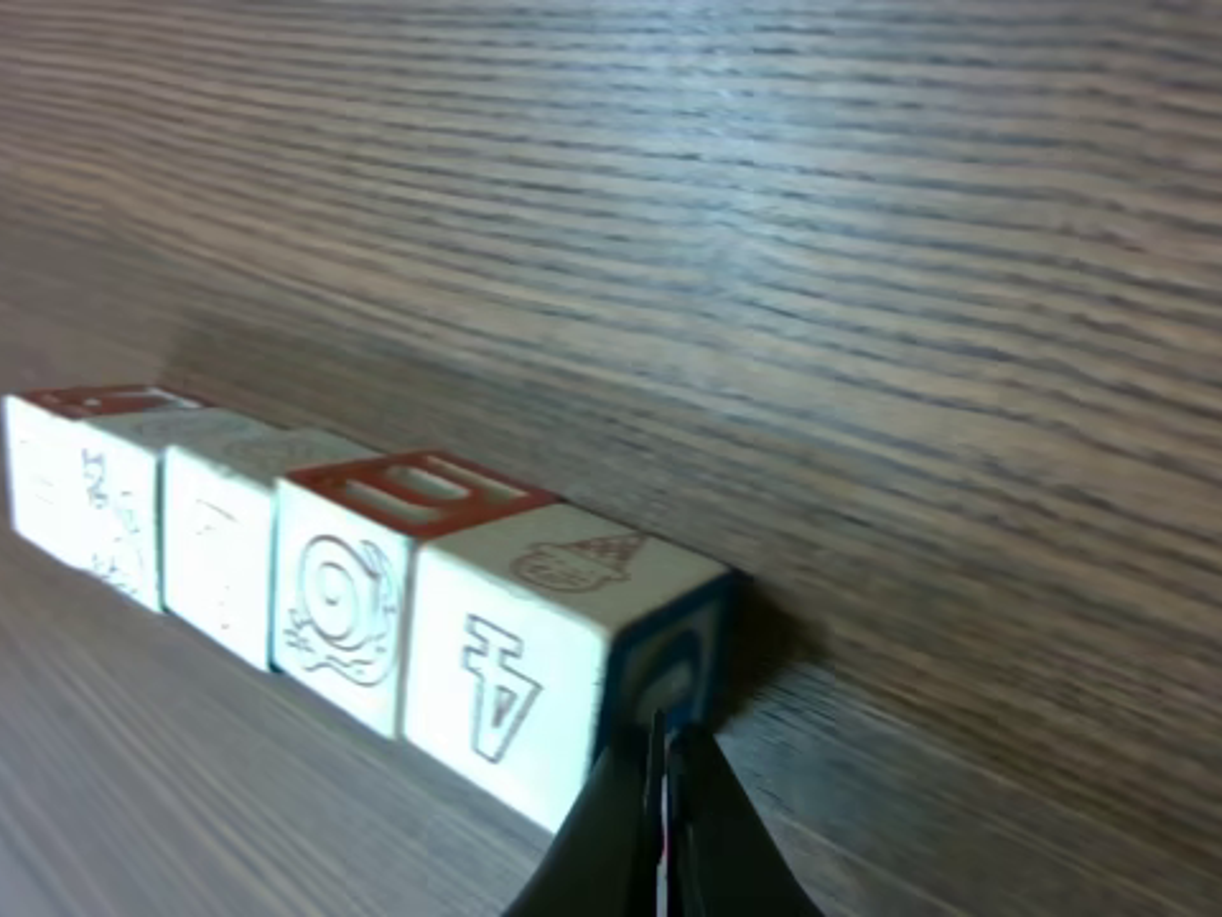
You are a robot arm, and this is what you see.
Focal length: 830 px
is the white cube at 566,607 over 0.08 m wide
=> no
